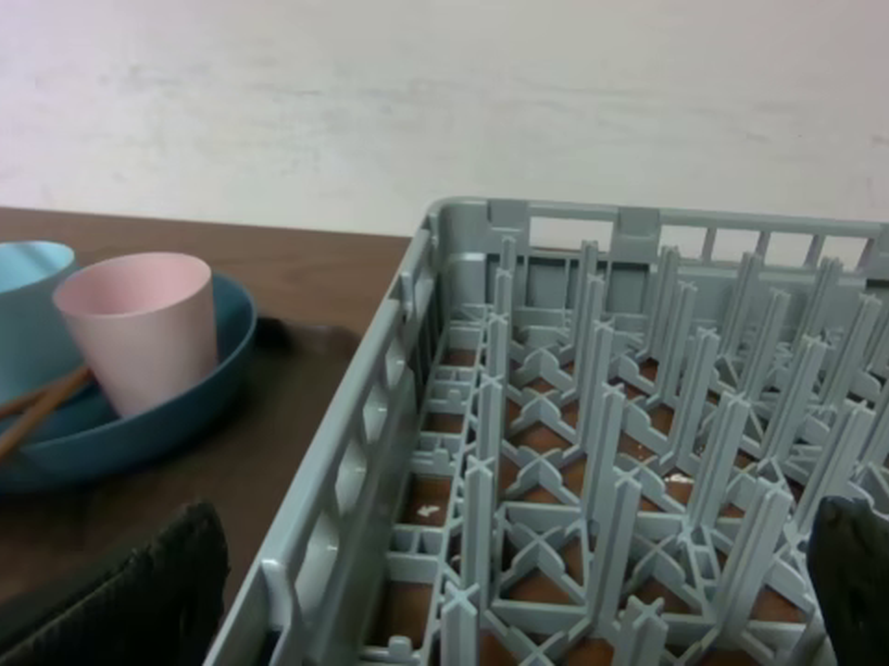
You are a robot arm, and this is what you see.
The TCP must translate sideways to align with the plate at column 87, row 444, by 0.20 metres left.
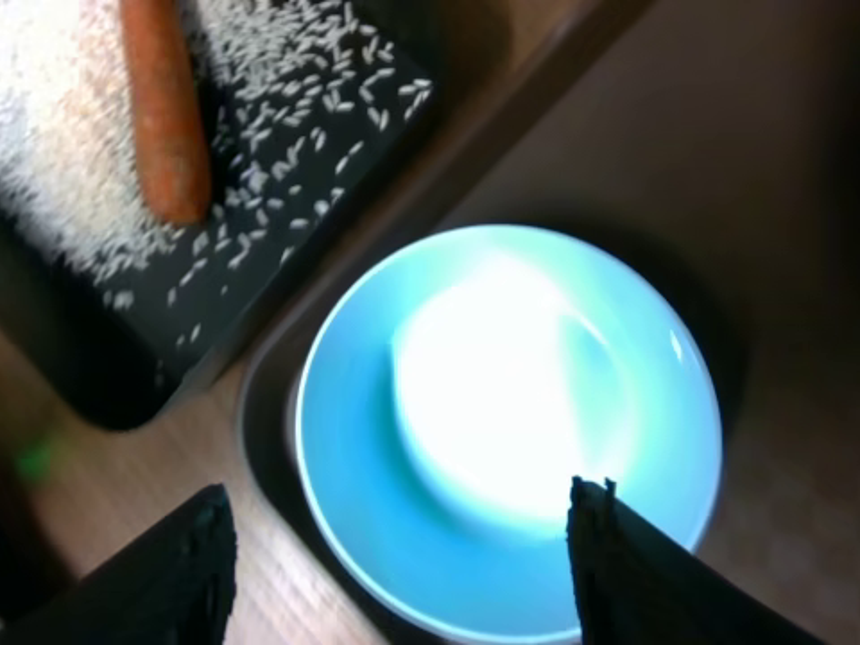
The TCP must translate sideways to align with the light blue cup at column 479, row 588, by 0.03 metres right.
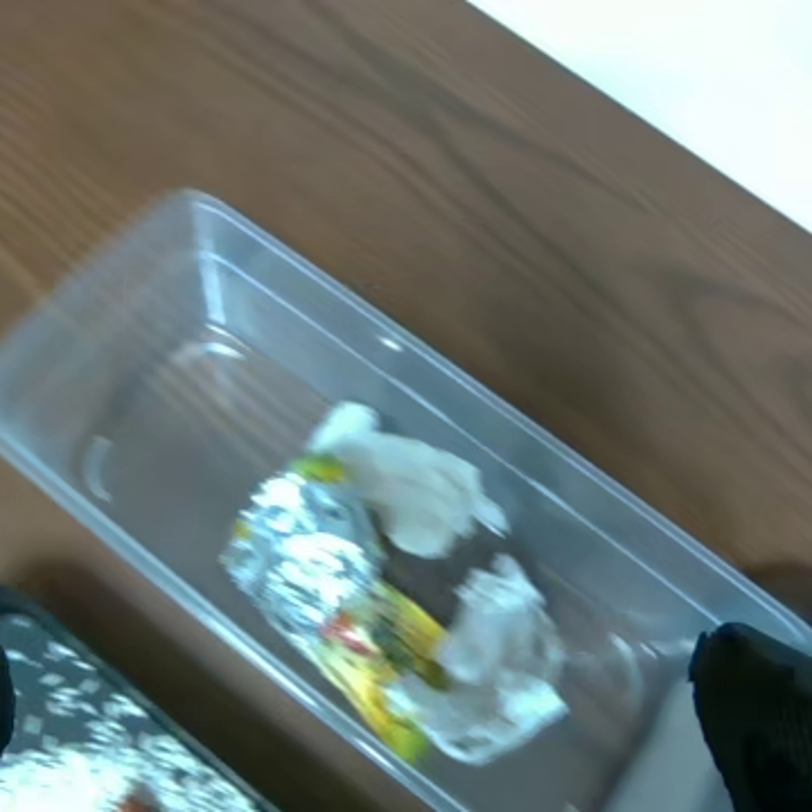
The TCP must translate sideways to align with the crinkled foil wrapper at column 305, row 551, by 0.02 metres left.
